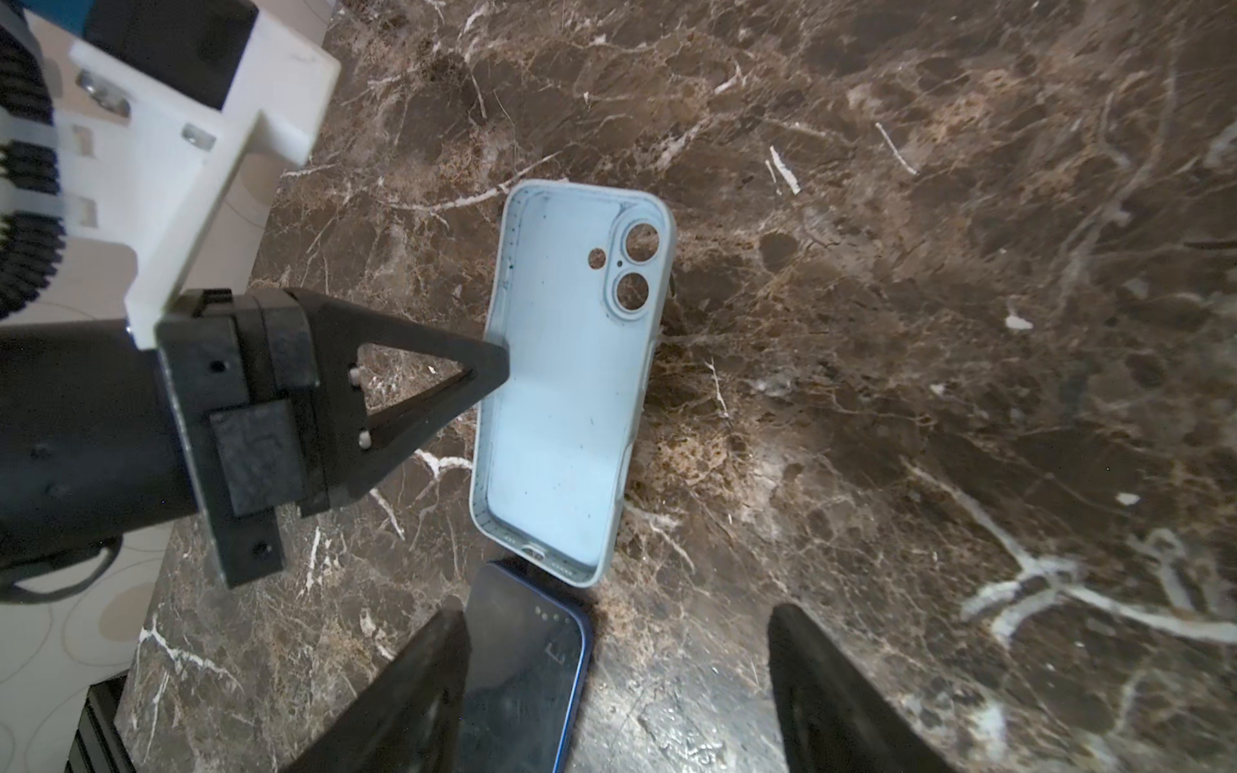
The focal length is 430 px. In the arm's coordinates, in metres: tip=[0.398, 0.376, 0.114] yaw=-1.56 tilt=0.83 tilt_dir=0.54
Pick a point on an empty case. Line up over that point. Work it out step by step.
Empty case: pixel (569, 415)
Where the gripper would land: (727, 564)
Gap right in the image ≈ -0.054 m
Gap up in the image ≈ 0.057 m
Image right, in the arm's axes = (cos(yaw), sin(yaw)) = (cos(-1.56), sin(-1.56)) = (0.011, -1.000)
Image up, in the arm's axes = (-sin(yaw), cos(yaw)) = (1.000, 0.011)
Move = gap right × image right + gap up × image up = -0.054 × (0.011, -1.000) + 0.057 × (1.000, 0.011) = (0.056, 0.055) m
New position = tip + move = (0.398, 0.376) + (0.056, 0.055) = (0.454, 0.431) m
Distance to move = √(0.056² + 0.055²) = 0.078 m
Lined up before the move (within 0.02 m)? 0.078 ≥ 0.02, so no
